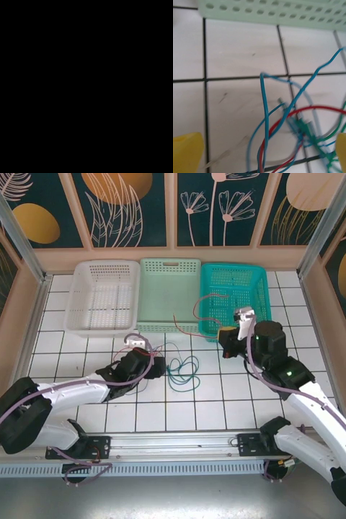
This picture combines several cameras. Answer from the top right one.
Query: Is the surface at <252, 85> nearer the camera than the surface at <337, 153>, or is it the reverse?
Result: The surface at <337, 153>
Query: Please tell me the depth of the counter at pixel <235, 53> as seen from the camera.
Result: 17.9 cm
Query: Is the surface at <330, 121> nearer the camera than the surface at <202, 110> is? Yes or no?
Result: No
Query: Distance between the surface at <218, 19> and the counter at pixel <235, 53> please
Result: 5.3 cm
